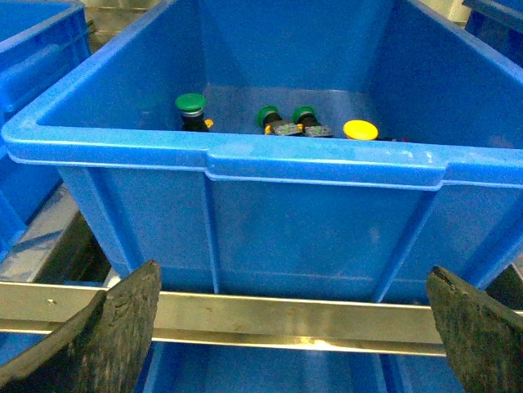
**Question:** fingertips—the bright crossbar at pixel (285,315) distance? Report lengths in centimeters. Use a full sentence.
**Answer:** The straight-line distance between the gripper tips and the bright crossbar at pixel (285,315) is 17.6cm.

